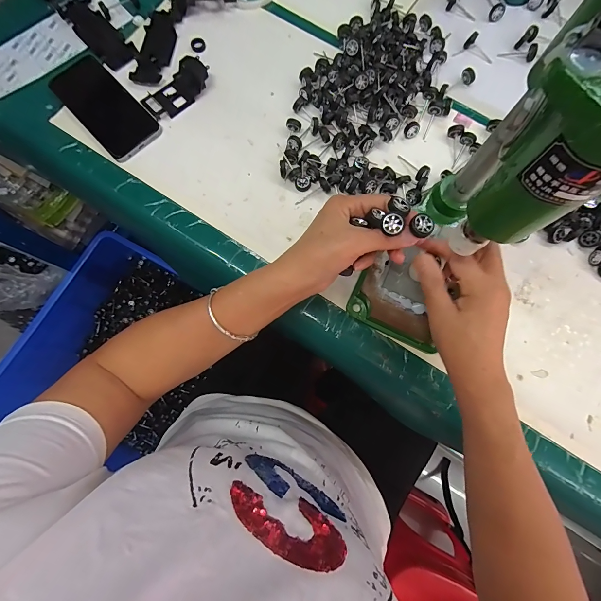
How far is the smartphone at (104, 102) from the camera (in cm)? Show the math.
Edge pixels: (67, 67), (142, 148)
Actual size parallel to the image plane: about 14.7 cm
Size in the image = sqrt((142 - 67)^2 + (148 - 67)^2) = 110 px
Focal length: about 320 px
Depth = focal length * actual size / size in the image = 320 * 14.7 / 110 = 42.8 cm
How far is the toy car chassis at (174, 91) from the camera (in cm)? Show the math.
Edge pixels: (204, 64), (153, 116)
Actual size parallel to the image plane: about 9.8 cm
Size in the image = sqrt((204 - 153)^2 + (116 - 64)^2) = 73 px
Depth = focal length * actual size / size in the image = 320 * 9.8 / 73 = 43.0 cm
